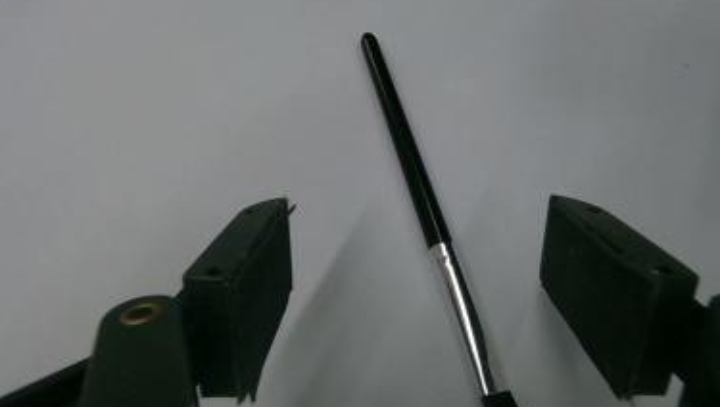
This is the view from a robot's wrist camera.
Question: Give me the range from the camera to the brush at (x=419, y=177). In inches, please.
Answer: ~5 in.

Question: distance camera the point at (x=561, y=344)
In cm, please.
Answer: ~10 cm.

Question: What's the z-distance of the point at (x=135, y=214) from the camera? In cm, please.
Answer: ~15 cm.

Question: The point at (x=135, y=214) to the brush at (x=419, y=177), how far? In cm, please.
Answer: ~10 cm.

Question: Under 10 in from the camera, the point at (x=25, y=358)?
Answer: Yes.

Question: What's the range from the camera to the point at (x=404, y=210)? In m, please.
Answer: ~0.13 m.

